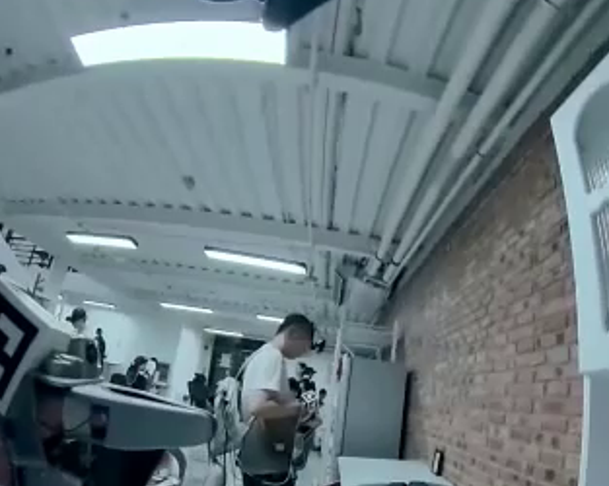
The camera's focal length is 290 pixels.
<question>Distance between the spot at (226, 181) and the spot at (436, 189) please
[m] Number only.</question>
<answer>1.992</answer>
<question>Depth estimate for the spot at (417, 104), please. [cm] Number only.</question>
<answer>152.2</answer>
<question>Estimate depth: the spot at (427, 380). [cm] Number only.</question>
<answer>181.6</answer>
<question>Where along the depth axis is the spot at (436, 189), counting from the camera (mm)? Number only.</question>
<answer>1769</answer>
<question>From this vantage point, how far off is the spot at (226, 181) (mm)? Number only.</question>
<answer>3019</answer>
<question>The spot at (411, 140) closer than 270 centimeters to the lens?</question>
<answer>yes</answer>
